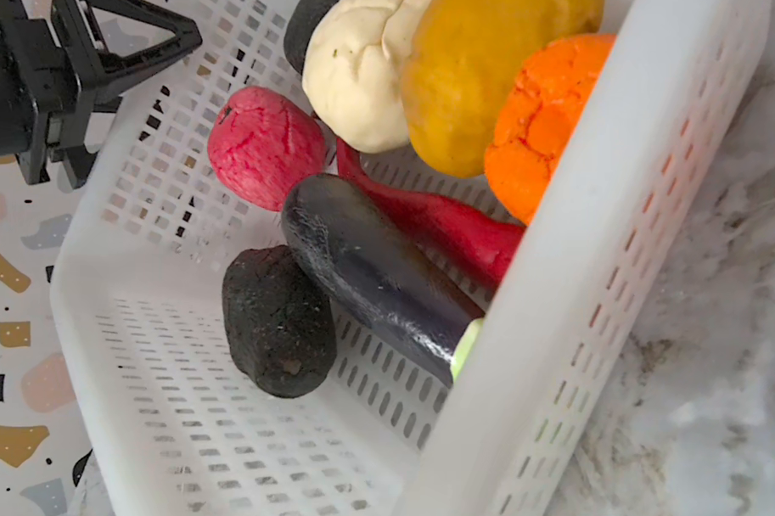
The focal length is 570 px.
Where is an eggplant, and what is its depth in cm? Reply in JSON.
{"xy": [358, 256], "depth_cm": 21.6}
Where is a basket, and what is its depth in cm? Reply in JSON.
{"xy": [307, 515], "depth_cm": 19.6}
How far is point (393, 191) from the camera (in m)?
0.25
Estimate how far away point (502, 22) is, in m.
0.20
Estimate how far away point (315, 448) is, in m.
0.24
